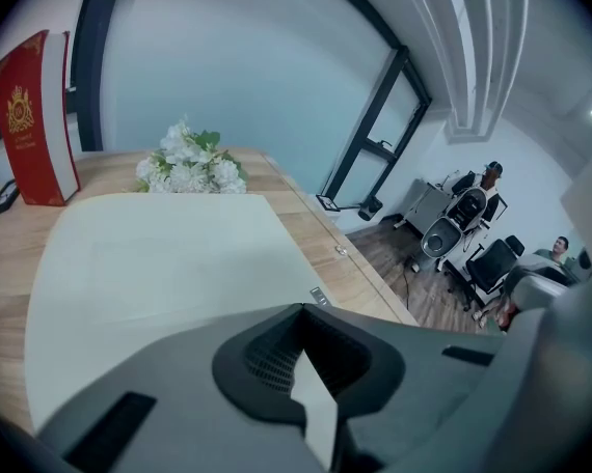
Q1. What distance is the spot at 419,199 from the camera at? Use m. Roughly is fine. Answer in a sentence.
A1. That's 1.9 m.

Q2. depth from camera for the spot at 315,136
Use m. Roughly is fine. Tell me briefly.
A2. Maybe 1.0 m.

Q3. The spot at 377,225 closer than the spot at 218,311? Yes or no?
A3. no

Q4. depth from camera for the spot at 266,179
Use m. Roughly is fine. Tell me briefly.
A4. About 0.4 m from the camera.

